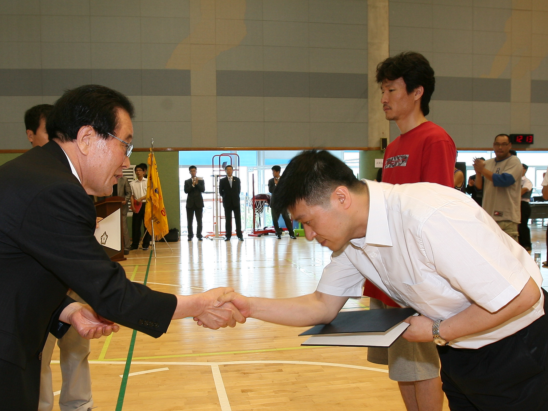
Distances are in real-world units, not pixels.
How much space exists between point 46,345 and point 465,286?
2491 millimetres

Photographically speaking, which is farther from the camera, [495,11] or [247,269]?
[495,11]

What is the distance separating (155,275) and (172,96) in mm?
6313

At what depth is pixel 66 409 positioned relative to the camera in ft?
10.1

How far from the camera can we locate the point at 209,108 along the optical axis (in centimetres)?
1335

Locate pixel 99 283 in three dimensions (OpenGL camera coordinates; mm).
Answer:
(-501, -223, -1417)

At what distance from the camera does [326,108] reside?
46.0 feet

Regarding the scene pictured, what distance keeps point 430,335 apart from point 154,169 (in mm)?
10057

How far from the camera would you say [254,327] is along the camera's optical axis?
557cm

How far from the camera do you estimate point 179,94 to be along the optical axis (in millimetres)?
13153

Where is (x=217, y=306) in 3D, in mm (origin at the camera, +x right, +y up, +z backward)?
(-228, -398, -1967)

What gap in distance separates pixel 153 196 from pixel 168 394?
8.26 metres

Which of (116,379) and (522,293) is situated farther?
(116,379)

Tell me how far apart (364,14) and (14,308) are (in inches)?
561

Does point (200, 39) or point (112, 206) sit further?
point (200, 39)

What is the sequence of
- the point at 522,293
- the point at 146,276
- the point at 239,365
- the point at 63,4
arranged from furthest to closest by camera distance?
the point at 63,4 > the point at 146,276 > the point at 239,365 > the point at 522,293

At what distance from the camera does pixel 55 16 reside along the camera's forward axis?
1259 cm

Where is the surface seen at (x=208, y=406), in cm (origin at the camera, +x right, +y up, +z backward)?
(-47, -140, -347)

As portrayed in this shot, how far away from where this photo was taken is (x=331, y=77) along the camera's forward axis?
45.9ft

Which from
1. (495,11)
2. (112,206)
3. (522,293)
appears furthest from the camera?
(495,11)

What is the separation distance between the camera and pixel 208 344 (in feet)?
16.2

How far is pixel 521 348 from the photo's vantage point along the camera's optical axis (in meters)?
1.55

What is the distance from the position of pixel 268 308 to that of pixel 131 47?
12.3 m
